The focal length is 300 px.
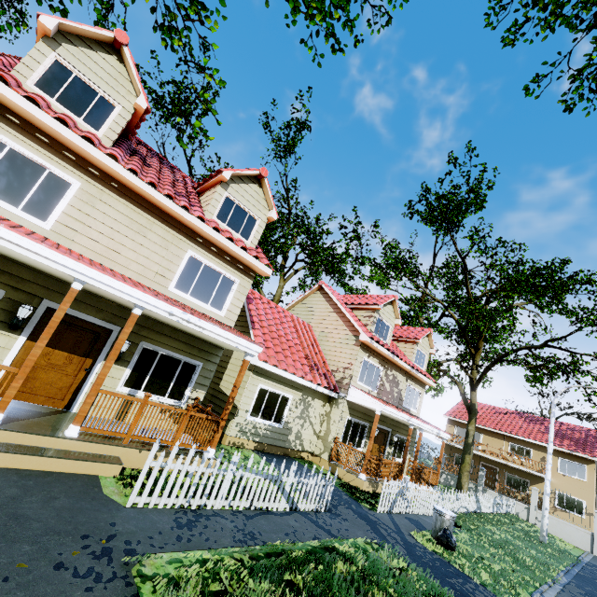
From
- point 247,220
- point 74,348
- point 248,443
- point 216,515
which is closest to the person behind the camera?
point 216,515

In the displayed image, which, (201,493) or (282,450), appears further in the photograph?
(282,450)

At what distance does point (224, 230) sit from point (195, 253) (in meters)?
1.22

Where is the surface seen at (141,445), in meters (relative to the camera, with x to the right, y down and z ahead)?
(-3.53, 3.30, 6.71)

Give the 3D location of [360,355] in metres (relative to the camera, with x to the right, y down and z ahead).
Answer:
(3.13, 2.90, 15.07)

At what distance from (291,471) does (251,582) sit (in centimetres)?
331

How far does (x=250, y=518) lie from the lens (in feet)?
20.6

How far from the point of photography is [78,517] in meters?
4.35

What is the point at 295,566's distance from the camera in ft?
16.1

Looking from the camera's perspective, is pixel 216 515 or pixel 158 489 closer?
pixel 158 489

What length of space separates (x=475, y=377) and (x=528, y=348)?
5.58m

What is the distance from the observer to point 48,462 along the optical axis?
5152 millimetres

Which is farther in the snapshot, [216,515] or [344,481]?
[344,481]

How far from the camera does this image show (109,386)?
7.80 meters

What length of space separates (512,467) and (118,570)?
3933 centimetres

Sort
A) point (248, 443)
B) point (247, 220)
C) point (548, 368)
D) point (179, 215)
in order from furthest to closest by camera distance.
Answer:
point (548, 368) > point (248, 443) > point (247, 220) > point (179, 215)

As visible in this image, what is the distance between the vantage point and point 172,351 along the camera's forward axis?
887 centimetres

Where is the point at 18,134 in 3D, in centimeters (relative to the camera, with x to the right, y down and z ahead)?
(-622, -363, 662)

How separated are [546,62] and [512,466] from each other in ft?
122

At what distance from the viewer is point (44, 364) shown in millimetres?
6996

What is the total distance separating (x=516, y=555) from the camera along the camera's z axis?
36.0 ft

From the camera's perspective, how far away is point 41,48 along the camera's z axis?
22.6 ft

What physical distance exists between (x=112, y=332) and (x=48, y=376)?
1590 millimetres
